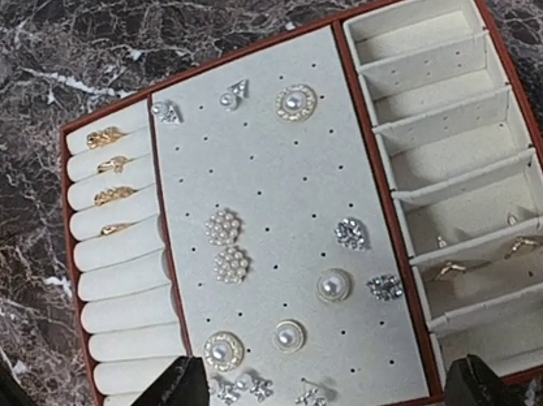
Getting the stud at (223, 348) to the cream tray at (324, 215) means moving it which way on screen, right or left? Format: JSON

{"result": "right"}

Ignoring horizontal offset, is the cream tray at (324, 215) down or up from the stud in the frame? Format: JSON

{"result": "up"}

